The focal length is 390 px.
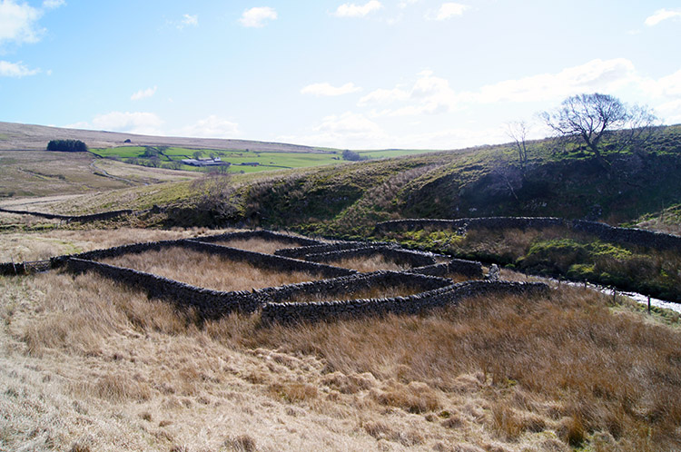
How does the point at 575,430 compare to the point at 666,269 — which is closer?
the point at 575,430

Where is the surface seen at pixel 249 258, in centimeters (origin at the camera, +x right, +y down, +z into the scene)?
(-574, 203, 2447)

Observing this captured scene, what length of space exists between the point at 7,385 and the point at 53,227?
154 ft

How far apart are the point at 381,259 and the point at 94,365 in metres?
16.8

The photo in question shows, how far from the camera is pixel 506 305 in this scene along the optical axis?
1517 cm

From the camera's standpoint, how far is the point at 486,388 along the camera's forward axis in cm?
900

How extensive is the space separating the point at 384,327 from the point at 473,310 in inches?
160

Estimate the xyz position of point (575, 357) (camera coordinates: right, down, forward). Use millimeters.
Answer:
(6133, 3428, 10164)

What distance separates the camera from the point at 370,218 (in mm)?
42031

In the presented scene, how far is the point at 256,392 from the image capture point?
357 inches

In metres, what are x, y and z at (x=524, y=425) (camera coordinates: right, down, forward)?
(3.51, 3.80, 7.43)

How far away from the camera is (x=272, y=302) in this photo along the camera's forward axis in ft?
46.6

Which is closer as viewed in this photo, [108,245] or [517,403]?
[517,403]

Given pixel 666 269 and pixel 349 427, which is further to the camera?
pixel 666 269

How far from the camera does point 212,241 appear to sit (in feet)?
108

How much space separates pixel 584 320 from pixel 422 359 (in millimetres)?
6714

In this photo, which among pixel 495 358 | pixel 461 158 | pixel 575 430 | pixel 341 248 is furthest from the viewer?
pixel 461 158

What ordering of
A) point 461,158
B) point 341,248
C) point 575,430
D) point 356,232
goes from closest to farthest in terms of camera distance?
1. point 575,430
2. point 341,248
3. point 356,232
4. point 461,158

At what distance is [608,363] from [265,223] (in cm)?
4076

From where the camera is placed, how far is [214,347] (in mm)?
11688

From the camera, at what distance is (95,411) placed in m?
7.01

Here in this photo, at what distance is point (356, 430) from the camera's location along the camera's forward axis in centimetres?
742

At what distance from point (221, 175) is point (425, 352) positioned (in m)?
56.7
